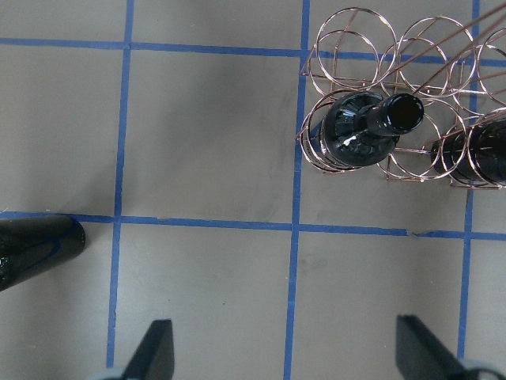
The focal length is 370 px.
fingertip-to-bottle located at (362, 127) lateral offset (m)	right by 0.077
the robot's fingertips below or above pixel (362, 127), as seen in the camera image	below
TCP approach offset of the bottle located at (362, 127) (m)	0.154
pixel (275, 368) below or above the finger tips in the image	below
